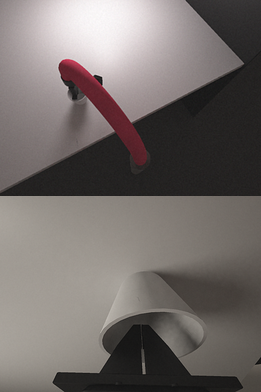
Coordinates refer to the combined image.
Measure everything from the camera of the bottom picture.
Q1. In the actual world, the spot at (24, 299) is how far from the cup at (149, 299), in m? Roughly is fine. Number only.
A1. 0.19

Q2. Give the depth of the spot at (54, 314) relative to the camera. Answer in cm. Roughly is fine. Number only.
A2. 18

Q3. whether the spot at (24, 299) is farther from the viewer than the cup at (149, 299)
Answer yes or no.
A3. yes

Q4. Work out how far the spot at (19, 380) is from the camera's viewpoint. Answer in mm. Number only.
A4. 412

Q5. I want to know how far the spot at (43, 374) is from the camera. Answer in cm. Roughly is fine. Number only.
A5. 37

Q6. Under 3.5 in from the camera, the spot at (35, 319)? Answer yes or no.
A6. no

